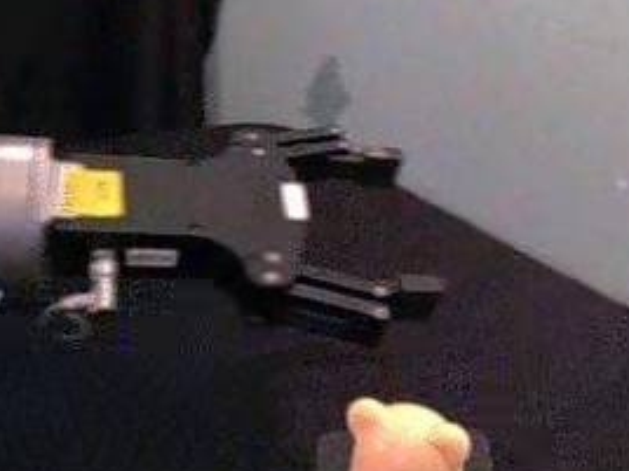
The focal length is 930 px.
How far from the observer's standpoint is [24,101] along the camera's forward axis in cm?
94.9

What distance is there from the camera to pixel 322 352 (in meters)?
0.519

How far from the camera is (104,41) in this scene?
3.165 ft

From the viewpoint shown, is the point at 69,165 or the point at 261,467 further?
the point at 261,467

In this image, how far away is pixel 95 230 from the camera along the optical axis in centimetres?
33.6

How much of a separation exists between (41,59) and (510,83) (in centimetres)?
51.7

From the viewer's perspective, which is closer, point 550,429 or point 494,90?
point 550,429

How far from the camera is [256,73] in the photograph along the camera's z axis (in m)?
0.934

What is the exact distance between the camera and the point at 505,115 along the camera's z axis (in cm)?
65.3

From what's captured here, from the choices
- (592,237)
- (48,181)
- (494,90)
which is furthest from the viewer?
(494,90)

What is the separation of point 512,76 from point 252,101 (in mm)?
373

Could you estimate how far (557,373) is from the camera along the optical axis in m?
0.509

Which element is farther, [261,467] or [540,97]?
[540,97]

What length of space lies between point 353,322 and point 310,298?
19 mm

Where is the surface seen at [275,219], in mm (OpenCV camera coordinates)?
(-15, -7, 358)

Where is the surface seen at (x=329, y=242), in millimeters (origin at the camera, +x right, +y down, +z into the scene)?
(11, 4, 657)

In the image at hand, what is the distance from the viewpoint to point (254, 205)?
1.187 feet

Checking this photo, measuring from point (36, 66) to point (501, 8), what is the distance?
1.689 feet

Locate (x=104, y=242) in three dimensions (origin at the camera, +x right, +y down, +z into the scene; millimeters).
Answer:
(-76, 2, 341)

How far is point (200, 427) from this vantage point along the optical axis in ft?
1.479

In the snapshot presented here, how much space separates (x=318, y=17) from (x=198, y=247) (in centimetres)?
51.7

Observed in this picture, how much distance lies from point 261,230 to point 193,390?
0.509 ft

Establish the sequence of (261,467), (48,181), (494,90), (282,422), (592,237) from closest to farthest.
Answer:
(48,181), (261,467), (282,422), (592,237), (494,90)
